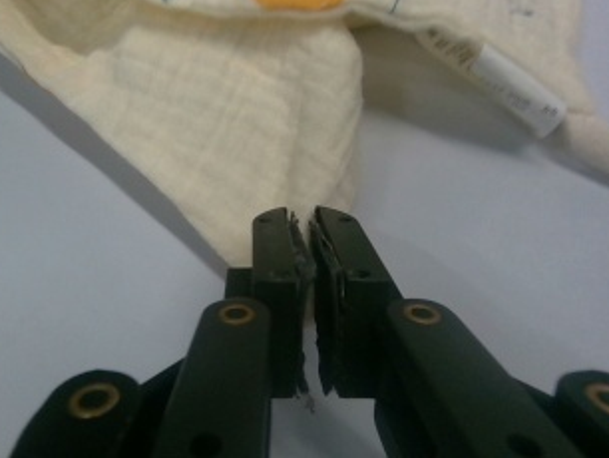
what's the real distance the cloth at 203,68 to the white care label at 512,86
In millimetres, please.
Just about 93 mm.
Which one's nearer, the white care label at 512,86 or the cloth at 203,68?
The white care label is the nearer one.
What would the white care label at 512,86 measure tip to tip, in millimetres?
I make the white care label at 512,86 about 44 mm.
